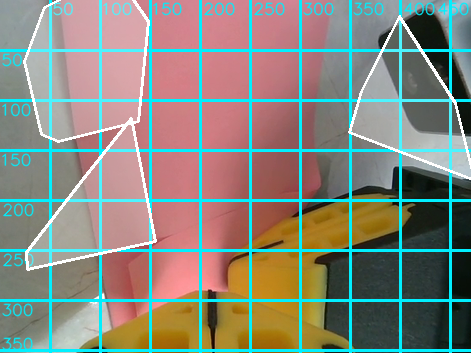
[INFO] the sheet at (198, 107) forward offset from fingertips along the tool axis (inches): 1.6
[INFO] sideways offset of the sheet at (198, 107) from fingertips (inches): left 0.2
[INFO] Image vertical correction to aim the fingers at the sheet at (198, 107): up
